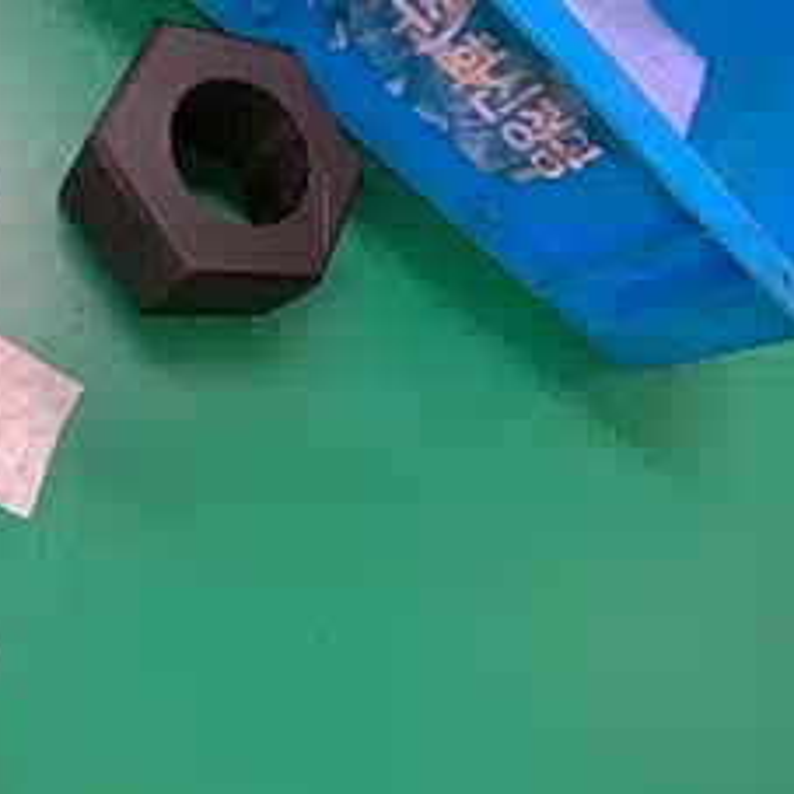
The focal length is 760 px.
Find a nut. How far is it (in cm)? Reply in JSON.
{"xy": [215, 99], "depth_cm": 26.3}
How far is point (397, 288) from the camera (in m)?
0.335
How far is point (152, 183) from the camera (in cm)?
23.1
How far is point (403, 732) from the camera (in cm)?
31.3
